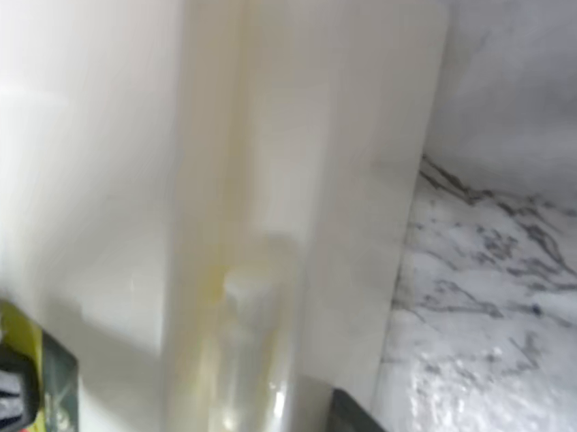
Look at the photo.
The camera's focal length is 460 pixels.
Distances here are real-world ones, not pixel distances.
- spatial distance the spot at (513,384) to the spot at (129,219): 5 inches
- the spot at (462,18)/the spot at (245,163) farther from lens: the spot at (462,18)
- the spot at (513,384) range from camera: 6 inches
